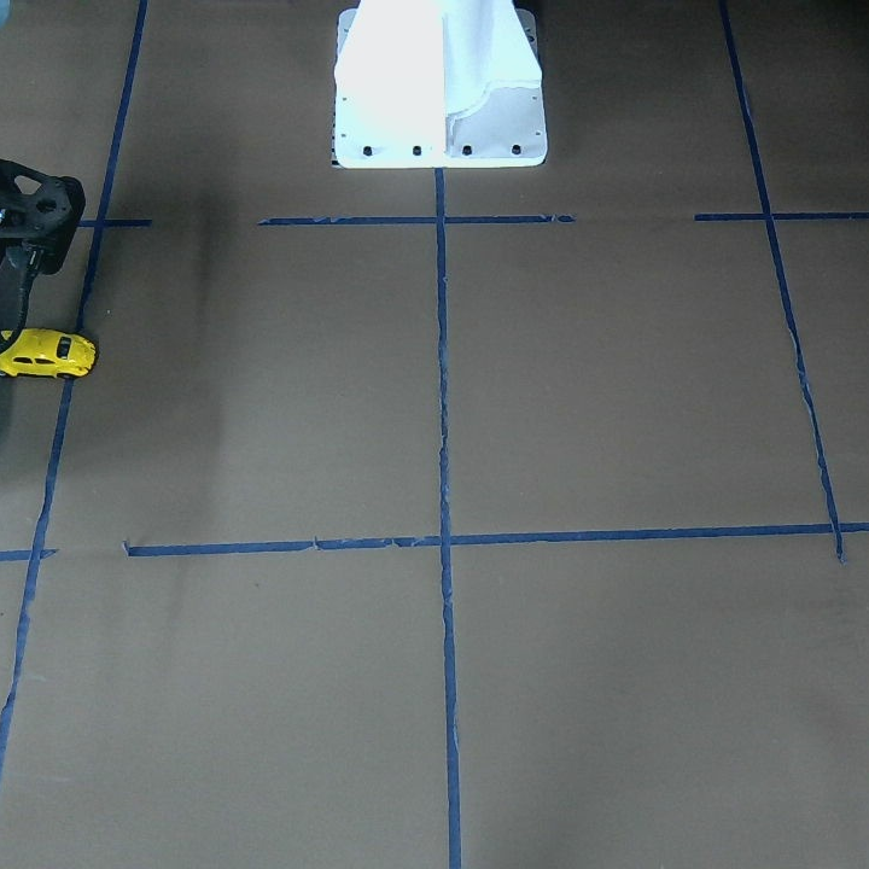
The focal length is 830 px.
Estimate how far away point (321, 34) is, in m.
1.111
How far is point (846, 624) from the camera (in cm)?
81.7
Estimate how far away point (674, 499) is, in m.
0.861
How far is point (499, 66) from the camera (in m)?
1.057
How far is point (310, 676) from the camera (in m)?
0.775
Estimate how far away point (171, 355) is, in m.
0.905
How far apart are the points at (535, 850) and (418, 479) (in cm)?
36.3
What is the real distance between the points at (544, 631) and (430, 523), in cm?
15.7
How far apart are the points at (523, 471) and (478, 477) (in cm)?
4.7
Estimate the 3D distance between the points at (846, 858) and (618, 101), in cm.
89.1
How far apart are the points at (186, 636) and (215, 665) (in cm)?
3.9
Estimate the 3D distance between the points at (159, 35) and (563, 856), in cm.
109.3
